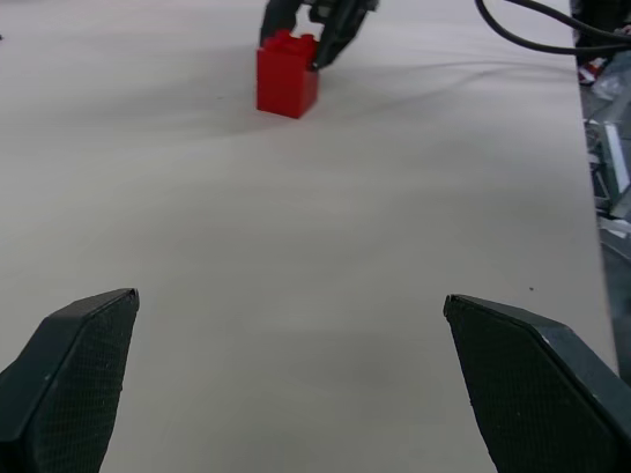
The estimated width of the red cube @ (287, 78) is 0.039 meters.
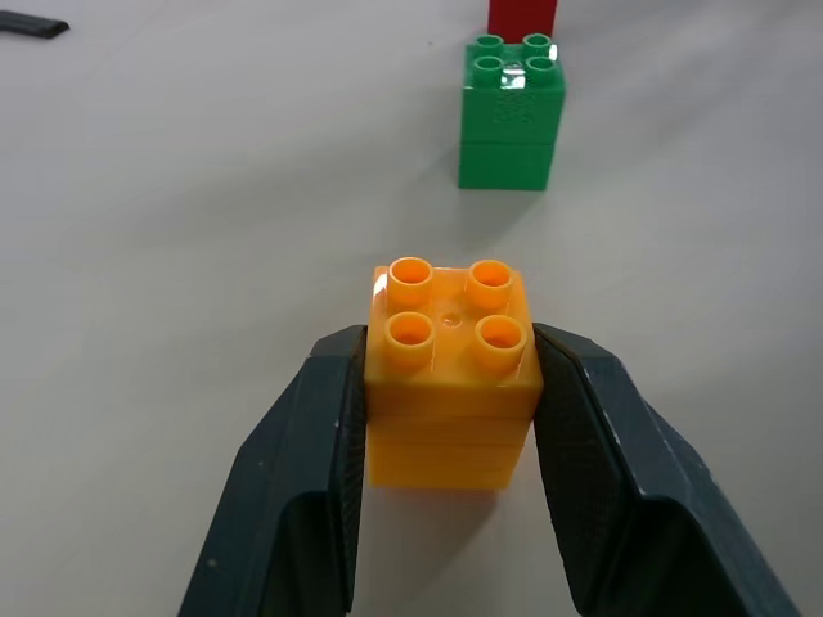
The estimated width of the orange-yellow brick @ (450, 373) is 0.030 meters.
